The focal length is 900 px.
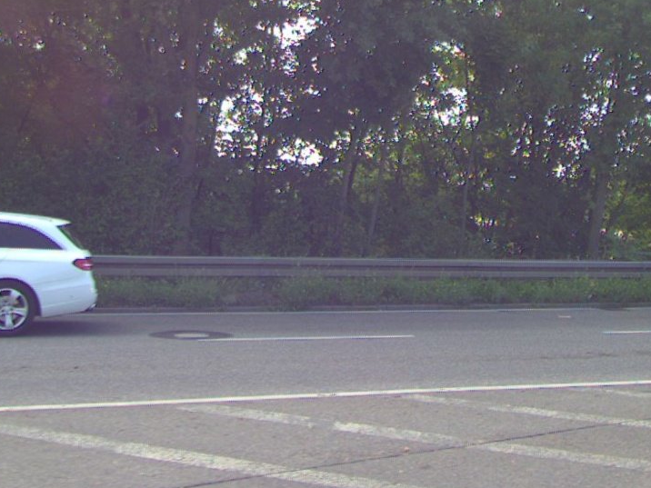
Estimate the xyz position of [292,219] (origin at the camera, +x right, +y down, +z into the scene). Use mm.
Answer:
(-758, -509, 19348)

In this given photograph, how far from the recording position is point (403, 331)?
11.3 m

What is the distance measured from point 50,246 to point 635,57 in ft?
51.4

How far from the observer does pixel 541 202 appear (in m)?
26.0

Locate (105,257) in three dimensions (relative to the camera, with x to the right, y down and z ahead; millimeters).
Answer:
(-2747, 162, 10895)

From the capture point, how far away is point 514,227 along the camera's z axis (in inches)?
1009

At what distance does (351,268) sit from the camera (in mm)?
15747

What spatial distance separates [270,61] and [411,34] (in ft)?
20.2

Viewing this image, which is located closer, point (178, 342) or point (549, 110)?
point (178, 342)

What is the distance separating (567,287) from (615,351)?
23.5 feet

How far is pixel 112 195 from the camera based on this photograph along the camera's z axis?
722 inches

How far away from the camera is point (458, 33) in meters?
16.8

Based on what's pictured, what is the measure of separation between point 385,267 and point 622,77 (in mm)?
9067

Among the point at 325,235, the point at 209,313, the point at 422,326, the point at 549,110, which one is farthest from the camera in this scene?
the point at 549,110

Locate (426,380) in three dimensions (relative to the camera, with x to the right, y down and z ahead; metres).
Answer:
(0.88, 1.15, 8.06)

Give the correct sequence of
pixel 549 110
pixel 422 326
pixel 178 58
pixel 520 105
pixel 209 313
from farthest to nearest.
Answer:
pixel 520 105 > pixel 549 110 > pixel 178 58 > pixel 209 313 > pixel 422 326

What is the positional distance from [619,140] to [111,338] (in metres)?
16.0

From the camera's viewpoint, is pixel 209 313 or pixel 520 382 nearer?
pixel 520 382

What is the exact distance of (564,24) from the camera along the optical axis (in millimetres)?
19476

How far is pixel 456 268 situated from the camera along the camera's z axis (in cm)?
1674

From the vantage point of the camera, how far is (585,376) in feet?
28.2

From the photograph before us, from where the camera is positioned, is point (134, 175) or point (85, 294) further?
point (134, 175)

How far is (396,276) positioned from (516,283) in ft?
8.04
